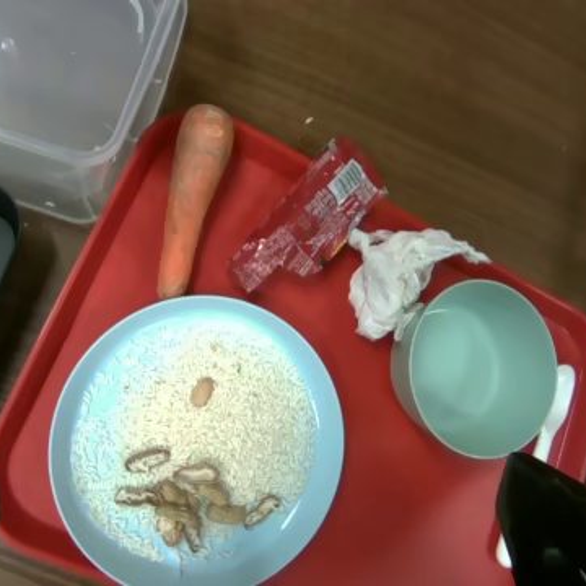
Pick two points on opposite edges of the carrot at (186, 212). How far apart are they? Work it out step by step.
Actual span ≈ 12.4 cm
Edges: (165, 298), (213, 107)
Span in pixels = sqrt((213 - 165)^2 + (298 - 107)^2) = 197 px
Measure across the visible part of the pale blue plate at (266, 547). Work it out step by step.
Actual span ≈ 18.6 cm
Edges: (51, 441), (342, 441)
Span in pixels = 342 - 51 = 291 px
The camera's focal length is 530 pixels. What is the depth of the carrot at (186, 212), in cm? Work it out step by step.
Distance from the camera = focal length * actual span / span in pixels = 530 * 12.4 / 197 = 33.4 cm
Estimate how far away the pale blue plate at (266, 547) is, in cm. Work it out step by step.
Distance from the camera = focal length * actual span / span in pixels = 530 * 18.6 / 291 = 33.9 cm
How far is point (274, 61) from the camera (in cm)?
39.9
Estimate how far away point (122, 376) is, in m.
0.331
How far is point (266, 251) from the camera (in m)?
0.349
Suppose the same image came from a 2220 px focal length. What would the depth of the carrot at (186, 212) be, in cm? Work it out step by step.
Distance from the camera = focal length * actual span / span in pixels = 2220 * 12.4 / 197 = 139.7 cm
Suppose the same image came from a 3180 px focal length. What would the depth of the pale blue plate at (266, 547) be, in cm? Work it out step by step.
Distance from the camera = focal length * actual span / span in pixels = 3180 * 18.6 / 291 = 203.3 cm
